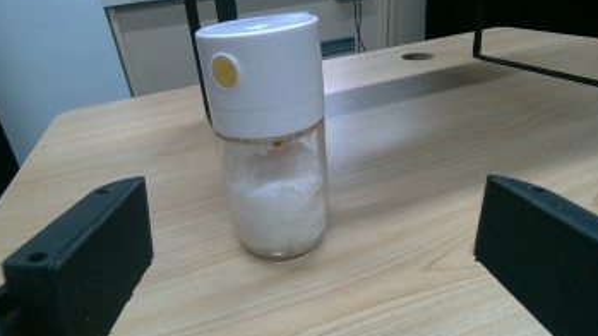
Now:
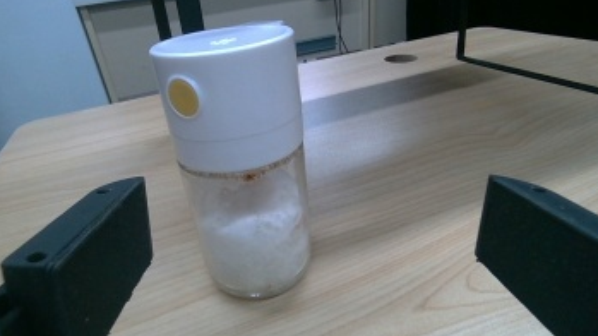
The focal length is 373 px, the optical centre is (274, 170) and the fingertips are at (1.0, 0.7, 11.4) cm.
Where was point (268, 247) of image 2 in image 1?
[291, 209]
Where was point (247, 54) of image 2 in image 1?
[279, 35]
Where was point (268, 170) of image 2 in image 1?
[293, 138]
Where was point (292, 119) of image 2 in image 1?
[316, 93]
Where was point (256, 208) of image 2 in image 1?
[281, 174]
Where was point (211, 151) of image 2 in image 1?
[245, 119]
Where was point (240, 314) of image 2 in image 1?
[264, 271]
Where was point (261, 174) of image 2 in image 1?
[287, 141]
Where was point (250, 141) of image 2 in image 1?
[280, 111]
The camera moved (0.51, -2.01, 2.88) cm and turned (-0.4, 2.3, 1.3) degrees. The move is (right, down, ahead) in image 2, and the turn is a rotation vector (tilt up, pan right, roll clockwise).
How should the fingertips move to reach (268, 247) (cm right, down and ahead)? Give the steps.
Match in image 1: (291, 209)
Lens distortion: small
Corrected for the turn = (291, 209) rotated by (0.4, -2.3, -1.3) degrees = (277, 206)
Parallax in y = 206 - 247 = -41 px
Pixels from centre = 206 - 170 = 36 px
Depth = (focal length * move down - pixels from centre * move ahead) / parallax = (373 * (-2.01) - 36 * 2.88) / (-41) = (-749.73 - 103.68) / (-41) = -853.41 / (-41) = 20.8 cm
Right of the camera = (x - centre x) * depth / focal length = (268 - 274) * 20.8 / 373 = -0.3 cm
Down from the camera = (y - centre y) * depth / focal length = (247 - 170) * 20.8 / 373 = 4.3 cm
Offset = (right, down, depth) - fingertips = (-0.3, 4.3, 20.8) - (1.0, 0.7, 11.4) = (-1.3, 3.6, 9.4) cm
Would closing now pinch that exact spot? no
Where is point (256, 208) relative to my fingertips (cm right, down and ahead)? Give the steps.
Match in image 1: (281, 174)
Lens distortion: small
Corrected for the turn = (281, 174) rotated by (0.4, -2.3, -1.3) degrees = (266, 171)
Parallax in y = 171 - 208 = -37 px
Pixels from centre = 171 - 170 = 1 px
Depth = (focal length * move down - pixels from centre * move ahead) / parallax = (373 * (-2.01) - 1 * 2.88) / (-37) = (-749.73 - 2.88) / (-37) = -752.61 / (-37) = 20.3 cm
Right of the camera = (x - centre x) * depth / focal length = (256 - 274) * 20.3 / 373 = -1.0 cm
Down from the camera = (y - centre y) * depth / focal length = (208 - 170) * 20.3 / 373 = 2.1 cm
Offset = (right, down, depth) - fingertips = (-1.0, 2.1, 20.3) - (1.0, 0.7, 11.4) = (-2.0, 1.4, 8.9) cm
Would closing now pinch that exact spot? no
